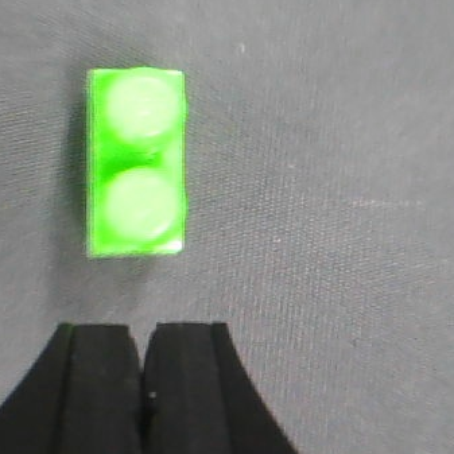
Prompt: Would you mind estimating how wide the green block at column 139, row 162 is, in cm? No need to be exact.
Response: About 3 centimetres.

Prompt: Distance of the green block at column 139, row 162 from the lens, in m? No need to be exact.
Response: About 0.22 metres.

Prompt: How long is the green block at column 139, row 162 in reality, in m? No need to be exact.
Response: About 0.06 metres.

